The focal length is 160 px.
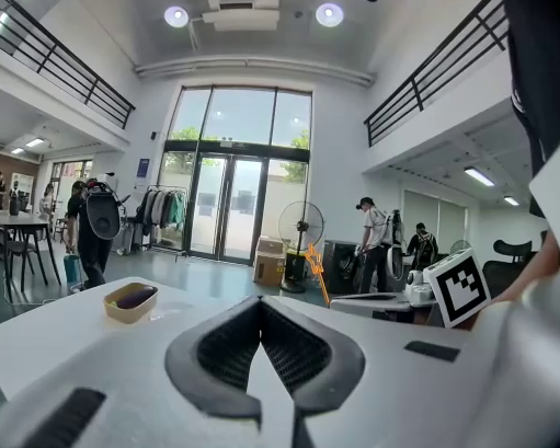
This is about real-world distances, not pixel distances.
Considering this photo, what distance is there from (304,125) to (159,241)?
470.0cm

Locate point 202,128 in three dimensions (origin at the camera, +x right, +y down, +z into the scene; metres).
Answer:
(-1.903, -2.406, 3.474)

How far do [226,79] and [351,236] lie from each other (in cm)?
504.3

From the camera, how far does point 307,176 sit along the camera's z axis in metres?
3.772

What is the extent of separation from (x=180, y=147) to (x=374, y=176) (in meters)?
4.793

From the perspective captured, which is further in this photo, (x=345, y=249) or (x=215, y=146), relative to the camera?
(x=215, y=146)

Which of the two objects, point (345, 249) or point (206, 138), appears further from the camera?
point (206, 138)

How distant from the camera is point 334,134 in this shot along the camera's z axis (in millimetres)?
3574

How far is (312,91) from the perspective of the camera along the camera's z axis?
144.14 inches

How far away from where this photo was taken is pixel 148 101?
2995 mm

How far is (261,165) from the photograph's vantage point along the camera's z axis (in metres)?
3.703

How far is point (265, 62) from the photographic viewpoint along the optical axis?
3.024m

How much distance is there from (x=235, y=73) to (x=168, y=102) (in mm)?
1935

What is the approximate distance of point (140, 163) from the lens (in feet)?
9.958

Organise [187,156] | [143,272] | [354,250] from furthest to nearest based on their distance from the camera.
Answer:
[187,156] > [354,250] > [143,272]

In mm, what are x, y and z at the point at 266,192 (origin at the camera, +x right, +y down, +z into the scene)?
(-294, -729, 3724)

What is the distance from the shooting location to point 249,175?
3.677 meters

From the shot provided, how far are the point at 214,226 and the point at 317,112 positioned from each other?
3701 mm

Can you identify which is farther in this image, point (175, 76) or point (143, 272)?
point (175, 76)

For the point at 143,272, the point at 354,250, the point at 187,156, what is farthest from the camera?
the point at 187,156

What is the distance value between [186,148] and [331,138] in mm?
3509

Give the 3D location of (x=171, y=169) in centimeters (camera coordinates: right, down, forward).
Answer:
(-268.1, -136.8, 345.3)

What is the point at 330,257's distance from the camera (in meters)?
2.880
